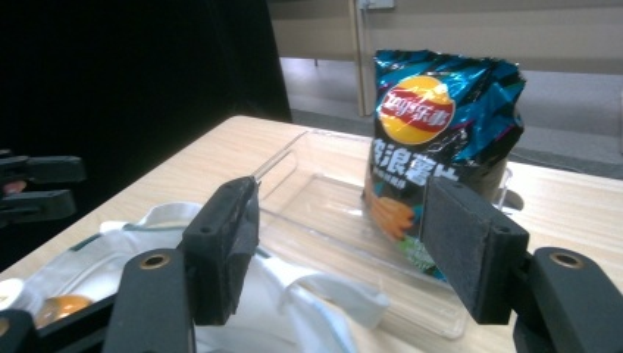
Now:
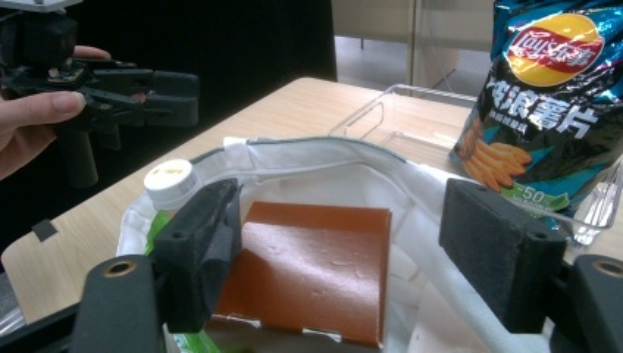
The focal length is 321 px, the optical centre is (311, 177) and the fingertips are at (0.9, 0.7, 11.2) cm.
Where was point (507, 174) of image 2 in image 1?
[398, 227]
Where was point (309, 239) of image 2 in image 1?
out of view
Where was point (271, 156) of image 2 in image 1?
[148, 242]
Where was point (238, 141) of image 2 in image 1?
[116, 227]
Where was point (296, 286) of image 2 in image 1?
out of view
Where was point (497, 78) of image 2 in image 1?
[375, 136]
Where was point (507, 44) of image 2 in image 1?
[380, 102]
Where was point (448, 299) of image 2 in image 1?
out of view
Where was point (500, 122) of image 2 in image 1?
[382, 179]
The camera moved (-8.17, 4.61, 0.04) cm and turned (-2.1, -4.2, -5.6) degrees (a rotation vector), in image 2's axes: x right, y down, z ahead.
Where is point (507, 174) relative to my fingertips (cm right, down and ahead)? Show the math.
Match in image 1: (398, 227)
Lens distortion: small
Without the rotation = (398, 227) rotated by (2.1, 4.2, 5.6) degrees = (418, 226)
Shift in x = 418 - 507 = -89 px
Pixels from centre = 418 - 311 = 107 px
Depth = (focal length × move right - pixels from centre × move ahead) / shift = (321 × (-8.17) - 107 × 0.04) / (-89) = (-2622.57 - 4.28) / (-89) = -2626.85 / (-89) = 29.5 cm
Right of the camera ≈ 18.3 cm
Down from the camera ≈ -0.3 cm
Offset = (right, down, depth) - fingertips = (18.3, -0.3, 29.5) - (0.9, 0.7, 11.2) = (17.4, -1.0, 18.3) cm
Between the fingers? no
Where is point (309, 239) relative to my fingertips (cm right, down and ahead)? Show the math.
Match in image 1: out of view, so can't triangulate
Depth by eye ≈ 9.2 cm
Right of the camera = (x - centre x) × depth / focal length = (309 - 311) × 9.2 / 321 = -0.1 cm
Down from the camera = (y - centre y) × depth / focal length = (239 - 177) × 9.2 / 321 = 1.8 cm
Offset = (right, down, depth) - fingertips = (-0.1, 1.8, 9.2) - (0.9, 0.7, 11.2) = (-1.0, 1.1, -2.0) cm
Between the fingers? yes
